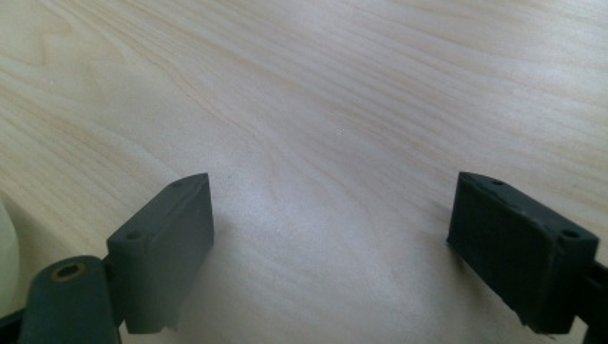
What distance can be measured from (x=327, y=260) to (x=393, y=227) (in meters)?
0.025

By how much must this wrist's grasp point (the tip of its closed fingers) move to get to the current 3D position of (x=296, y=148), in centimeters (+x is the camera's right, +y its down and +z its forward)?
(-1.1, -1.5, 0.7)

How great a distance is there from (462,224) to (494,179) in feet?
0.047

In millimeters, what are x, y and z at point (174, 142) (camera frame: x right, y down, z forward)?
(-50, -11, 121)

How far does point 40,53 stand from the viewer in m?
0.147

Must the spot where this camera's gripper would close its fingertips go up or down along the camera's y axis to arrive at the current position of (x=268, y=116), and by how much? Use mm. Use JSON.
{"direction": "up", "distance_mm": 29}

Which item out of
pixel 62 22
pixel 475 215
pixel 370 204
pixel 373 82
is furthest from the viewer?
pixel 62 22

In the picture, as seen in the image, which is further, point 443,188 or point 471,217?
point 443,188

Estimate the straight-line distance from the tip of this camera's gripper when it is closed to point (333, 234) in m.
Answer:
0.017

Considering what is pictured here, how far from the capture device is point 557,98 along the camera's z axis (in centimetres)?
13.1

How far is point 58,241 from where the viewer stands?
0.103 m

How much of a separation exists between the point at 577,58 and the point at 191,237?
0.180 m

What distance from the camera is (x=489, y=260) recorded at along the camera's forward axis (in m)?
0.075

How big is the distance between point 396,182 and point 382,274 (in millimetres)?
33

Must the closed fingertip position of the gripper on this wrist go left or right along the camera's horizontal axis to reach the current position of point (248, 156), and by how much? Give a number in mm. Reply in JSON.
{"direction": "left", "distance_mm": 29}

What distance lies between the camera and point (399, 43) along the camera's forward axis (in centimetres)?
14.8

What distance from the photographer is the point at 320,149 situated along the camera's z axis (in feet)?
0.391

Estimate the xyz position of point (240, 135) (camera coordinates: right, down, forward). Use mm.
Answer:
(-25, -14, 123)

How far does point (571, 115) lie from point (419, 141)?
0.215 ft

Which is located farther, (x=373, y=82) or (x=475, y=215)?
(x=373, y=82)

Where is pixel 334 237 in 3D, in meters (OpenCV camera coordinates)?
(0.010, 0.022, 0.103)

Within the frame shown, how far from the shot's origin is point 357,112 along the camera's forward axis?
12.8 centimetres

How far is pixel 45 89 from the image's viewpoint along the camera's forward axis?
13.6 centimetres

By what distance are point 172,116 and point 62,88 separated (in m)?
0.055

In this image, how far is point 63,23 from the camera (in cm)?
15.8

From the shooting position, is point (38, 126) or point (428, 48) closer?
point (38, 126)

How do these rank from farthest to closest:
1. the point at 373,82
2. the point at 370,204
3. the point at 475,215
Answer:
the point at 373,82 → the point at 370,204 → the point at 475,215
